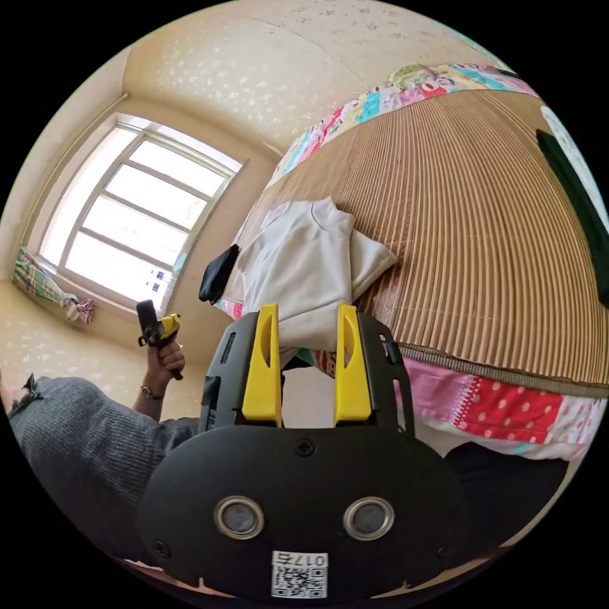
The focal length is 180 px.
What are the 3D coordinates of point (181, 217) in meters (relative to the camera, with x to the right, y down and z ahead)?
(-1.249, -0.943, 1.379)

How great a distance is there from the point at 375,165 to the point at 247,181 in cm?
170.3

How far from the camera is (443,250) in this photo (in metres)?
0.162

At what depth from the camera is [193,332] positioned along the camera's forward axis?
1510 mm

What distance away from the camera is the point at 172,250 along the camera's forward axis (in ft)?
4.548

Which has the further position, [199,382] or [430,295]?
[199,382]

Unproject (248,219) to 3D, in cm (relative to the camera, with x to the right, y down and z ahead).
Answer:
(-41.0, -65.5, 112.9)

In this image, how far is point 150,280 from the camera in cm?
127.6

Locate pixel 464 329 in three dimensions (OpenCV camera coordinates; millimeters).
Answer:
(146, 16, 126)

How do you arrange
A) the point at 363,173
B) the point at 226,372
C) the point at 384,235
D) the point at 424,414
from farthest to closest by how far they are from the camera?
the point at 363,173 → the point at 384,235 → the point at 424,414 → the point at 226,372

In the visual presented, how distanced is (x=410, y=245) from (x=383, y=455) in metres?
0.233

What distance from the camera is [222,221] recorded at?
145.3 cm

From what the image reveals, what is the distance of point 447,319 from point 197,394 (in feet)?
5.136

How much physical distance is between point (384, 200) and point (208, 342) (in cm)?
179.5

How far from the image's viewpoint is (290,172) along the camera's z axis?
82.6 cm

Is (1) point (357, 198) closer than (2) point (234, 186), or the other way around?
(1) point (357, 198)

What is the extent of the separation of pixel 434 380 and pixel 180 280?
1.819 meters

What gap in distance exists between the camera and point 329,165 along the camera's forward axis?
490 millimetres

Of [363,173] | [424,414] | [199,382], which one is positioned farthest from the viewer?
[199,382]

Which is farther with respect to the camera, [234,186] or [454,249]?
[234,186]

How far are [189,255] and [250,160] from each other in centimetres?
117.2

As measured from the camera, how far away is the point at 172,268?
1396 mm

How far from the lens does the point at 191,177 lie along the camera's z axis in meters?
1.335
